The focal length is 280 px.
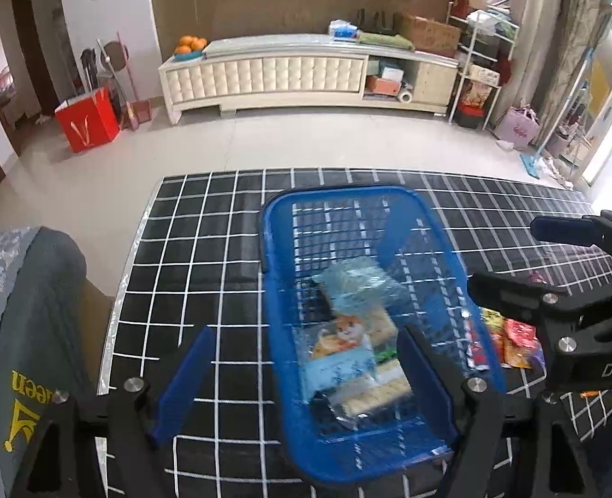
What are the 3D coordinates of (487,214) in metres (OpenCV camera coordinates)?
(0.347, -0.066, 0.459)

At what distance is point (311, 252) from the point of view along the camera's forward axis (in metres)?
0.390

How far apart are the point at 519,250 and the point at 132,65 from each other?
219.9cm

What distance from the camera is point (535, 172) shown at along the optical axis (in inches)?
52.18

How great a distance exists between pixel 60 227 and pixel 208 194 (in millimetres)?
1170

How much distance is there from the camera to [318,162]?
4.042ft

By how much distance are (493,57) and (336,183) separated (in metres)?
1.633

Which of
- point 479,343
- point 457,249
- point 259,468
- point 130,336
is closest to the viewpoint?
point 479,343

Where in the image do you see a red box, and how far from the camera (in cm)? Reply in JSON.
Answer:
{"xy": [87, 120], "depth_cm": 120.7}

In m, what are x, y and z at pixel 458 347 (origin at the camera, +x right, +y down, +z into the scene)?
(0.143, 0.092, 0.226)

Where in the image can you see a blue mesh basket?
[272, 236]

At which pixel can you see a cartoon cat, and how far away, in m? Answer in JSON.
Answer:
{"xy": [346, 342], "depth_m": 0.277}

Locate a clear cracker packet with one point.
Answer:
(373, 391)

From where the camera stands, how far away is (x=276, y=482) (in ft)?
0.727

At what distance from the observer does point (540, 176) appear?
4.288ft

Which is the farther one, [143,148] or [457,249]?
[143,148]

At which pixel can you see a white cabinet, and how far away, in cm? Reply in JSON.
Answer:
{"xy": [281, 74], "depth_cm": 131.6}

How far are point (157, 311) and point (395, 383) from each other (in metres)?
0.311

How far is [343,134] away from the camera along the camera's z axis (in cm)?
137.3

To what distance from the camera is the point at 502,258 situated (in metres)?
0.400

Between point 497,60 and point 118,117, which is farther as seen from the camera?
point 118,117

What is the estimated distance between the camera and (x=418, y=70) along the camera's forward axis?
1313mm

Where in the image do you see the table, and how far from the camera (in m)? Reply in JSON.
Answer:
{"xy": [207, 227], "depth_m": 0.421}
